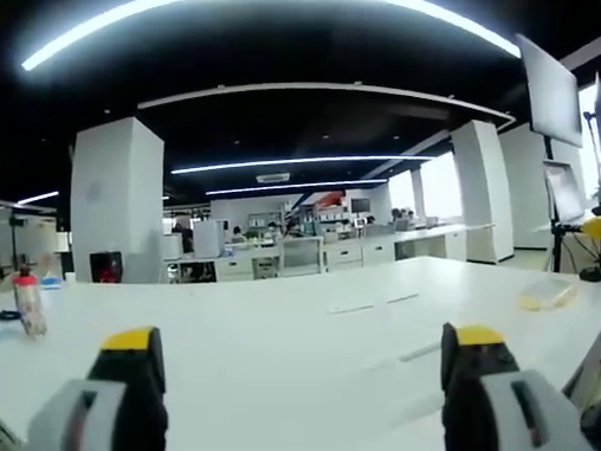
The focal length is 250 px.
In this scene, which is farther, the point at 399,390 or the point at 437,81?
the point at 437,81

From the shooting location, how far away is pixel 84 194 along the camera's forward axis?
2305 millimetres

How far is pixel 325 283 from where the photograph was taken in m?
1.055

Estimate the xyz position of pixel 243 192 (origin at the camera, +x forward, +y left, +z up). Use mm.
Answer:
(6014, 1416, 811)

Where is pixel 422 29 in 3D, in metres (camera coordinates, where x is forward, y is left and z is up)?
(1.769, -1.301, 2.041)

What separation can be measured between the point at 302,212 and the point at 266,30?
13.654ft

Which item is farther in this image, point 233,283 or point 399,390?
point 233,283

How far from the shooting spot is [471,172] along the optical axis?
3852 millimetres

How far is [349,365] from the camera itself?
0.381m

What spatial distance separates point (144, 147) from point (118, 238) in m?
1.299

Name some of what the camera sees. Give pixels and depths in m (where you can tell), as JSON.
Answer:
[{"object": "white tabletop", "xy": [305, 334], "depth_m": 0.541}, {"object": "red cap", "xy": [26, 281]}]

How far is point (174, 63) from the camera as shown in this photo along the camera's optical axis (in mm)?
2019

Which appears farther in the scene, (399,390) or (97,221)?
(97,221)

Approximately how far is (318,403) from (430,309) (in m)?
0.415

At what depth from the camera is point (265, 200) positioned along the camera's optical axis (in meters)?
5.625

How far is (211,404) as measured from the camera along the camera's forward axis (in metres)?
0.277

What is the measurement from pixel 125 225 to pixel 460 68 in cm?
470.1

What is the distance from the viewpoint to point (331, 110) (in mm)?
3570
